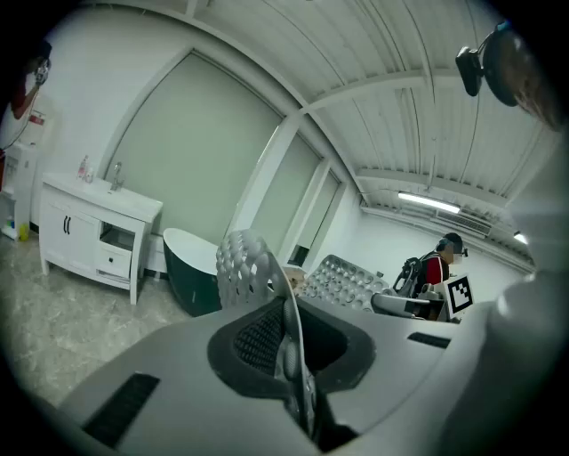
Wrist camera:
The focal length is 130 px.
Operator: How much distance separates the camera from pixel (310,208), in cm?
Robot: 228.4
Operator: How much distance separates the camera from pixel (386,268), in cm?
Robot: 297.6
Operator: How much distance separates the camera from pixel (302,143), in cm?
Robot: 200.0
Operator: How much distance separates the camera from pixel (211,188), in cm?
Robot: 141.1
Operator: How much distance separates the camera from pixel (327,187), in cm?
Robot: 275.5
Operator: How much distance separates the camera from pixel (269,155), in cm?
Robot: 159.1
